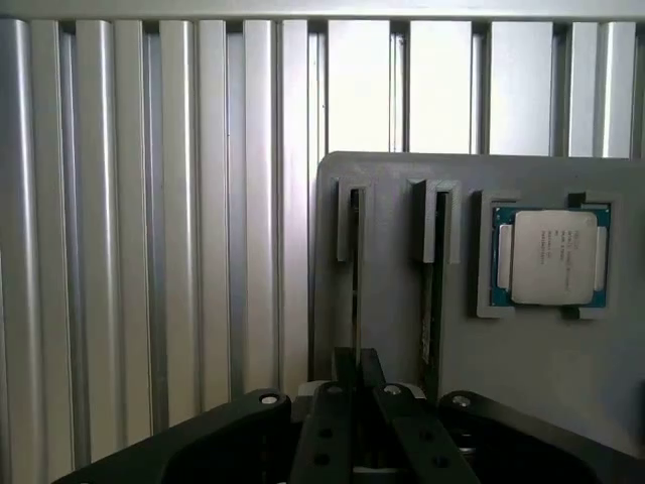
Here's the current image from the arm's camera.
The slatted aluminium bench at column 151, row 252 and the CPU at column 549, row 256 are 19 cm apart.
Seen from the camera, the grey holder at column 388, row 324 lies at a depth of 19 cm.
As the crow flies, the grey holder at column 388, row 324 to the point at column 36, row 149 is 19 cm.
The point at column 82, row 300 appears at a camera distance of 20 cm.
